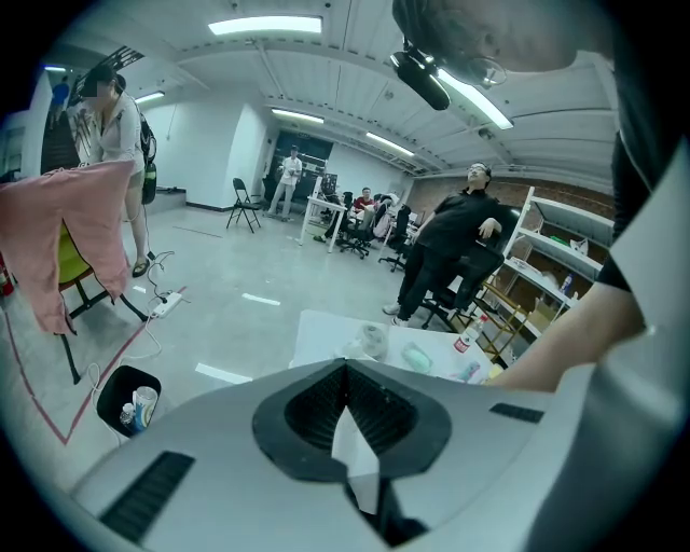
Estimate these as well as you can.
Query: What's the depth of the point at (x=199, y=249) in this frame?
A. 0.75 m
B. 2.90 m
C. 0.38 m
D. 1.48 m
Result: D. 1.48 m
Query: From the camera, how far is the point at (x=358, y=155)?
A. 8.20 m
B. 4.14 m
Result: B. 4.14 m
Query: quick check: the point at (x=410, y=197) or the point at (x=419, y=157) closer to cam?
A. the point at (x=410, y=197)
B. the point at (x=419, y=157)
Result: B. the point at (x=419, y=157)
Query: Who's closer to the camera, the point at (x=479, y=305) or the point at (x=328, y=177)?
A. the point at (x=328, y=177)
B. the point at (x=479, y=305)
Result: B. the point at (x=479, y=305)
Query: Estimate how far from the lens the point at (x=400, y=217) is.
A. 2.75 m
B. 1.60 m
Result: A. 2.75 m
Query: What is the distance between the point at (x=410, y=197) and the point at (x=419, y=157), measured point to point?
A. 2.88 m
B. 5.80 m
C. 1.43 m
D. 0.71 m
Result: C. 1.43 m
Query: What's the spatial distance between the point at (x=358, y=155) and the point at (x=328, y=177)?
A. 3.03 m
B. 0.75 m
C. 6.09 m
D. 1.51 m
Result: A. 3.03 m
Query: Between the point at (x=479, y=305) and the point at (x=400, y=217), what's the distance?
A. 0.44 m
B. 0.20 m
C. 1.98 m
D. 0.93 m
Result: C. 1.98 m
